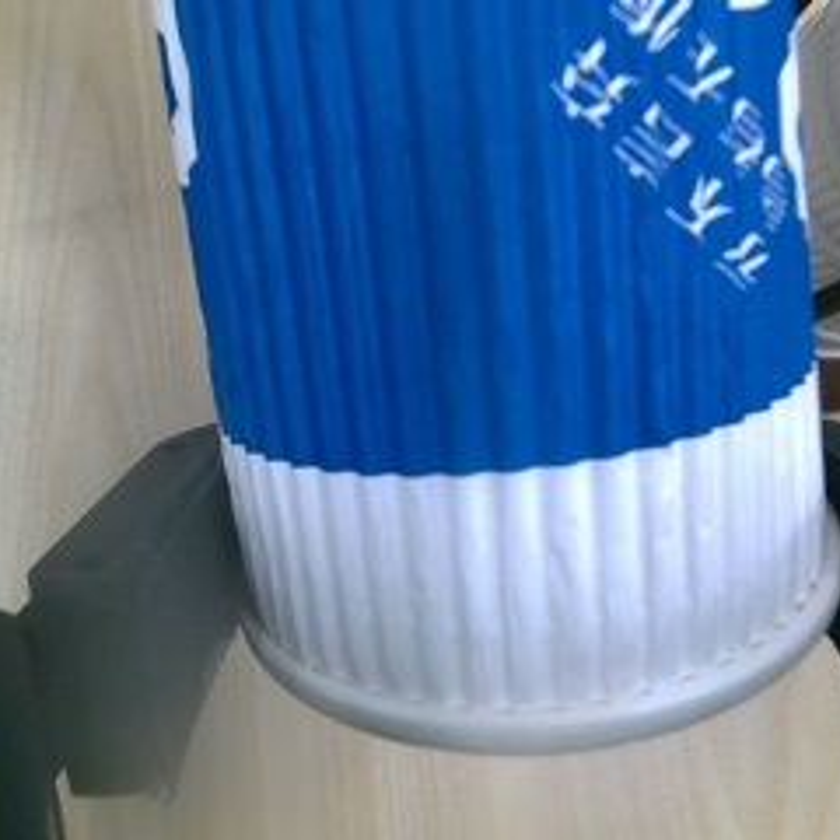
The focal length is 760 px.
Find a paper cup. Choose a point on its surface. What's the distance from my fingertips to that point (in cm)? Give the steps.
Where the fingertips would meet: at (510, 463), depth ≈ 11.2 cm
Paper cup: at (495, 187), depth ≈ 5.2 cm
Forward = object depth - fingertip depth = 5.2 - 11.2 = -6.0 cm
Right of the fingertips ≈ -0.6 cm
Down from the fingertips ≈ -2.2 cm
Distance = √(forward² + right² + down²) = √((-6.0)² + (-0.6)² + (-2.2)²) = 6.4 cm
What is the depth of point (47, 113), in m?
0.204
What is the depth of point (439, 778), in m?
0.197
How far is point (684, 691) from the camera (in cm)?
6.4
